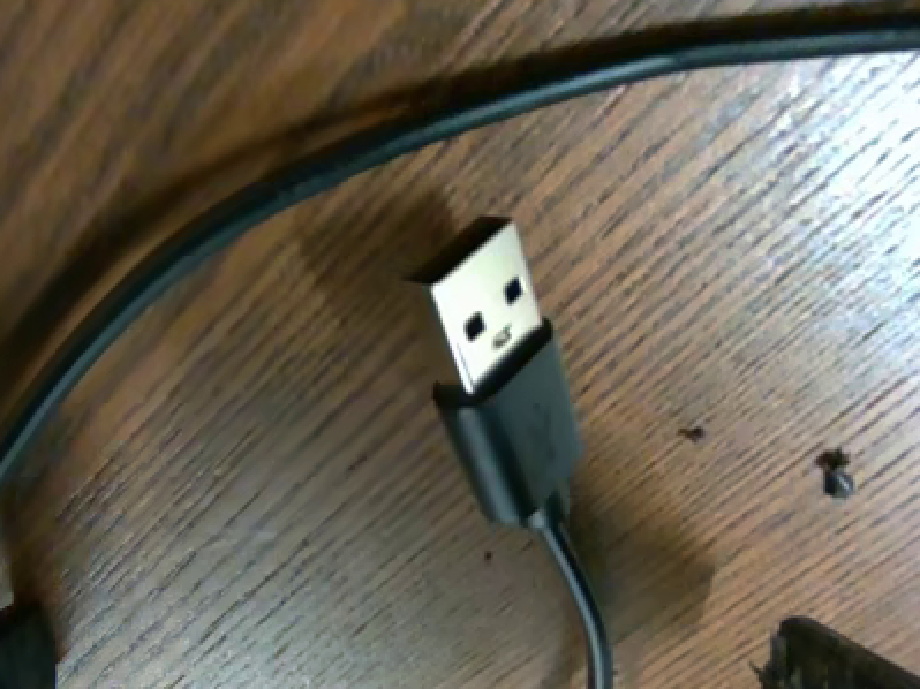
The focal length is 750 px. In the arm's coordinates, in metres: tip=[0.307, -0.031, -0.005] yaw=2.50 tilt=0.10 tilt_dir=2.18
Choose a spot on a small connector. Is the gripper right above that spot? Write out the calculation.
Small connector: at (506, 411)
Spot straight below the gripper: (410, 619)
Error right in the picture ≈ 0.009 m
Error up in the picture ≈ 0.037 m
Picture right, in the arm's axes = (cos(yaw), sin(yaw)) = (cos(2.50), sin(2.50)) = (-0.801, 0.598)
Picture up, in the arm's axes = (-sin(yaw), cos(yaw)) = (-0.598, -0.801)
Move = error right * picture right + error up * picture up = 0.009 * (-0.801, 0.598) + 0.037 * (-0.598, -0.801) = (-0.029, -0.024) m
Goal = tip + move = (0.307, -0.031) + (-0.029, -0.024) = (0.278, -0.055) m
Length of the move = sqrt((-0.029)^2 + (-0.024)^2) = 0.038 m
Lined up (within 0.02 m)? 0.038 >= 0.02, so no
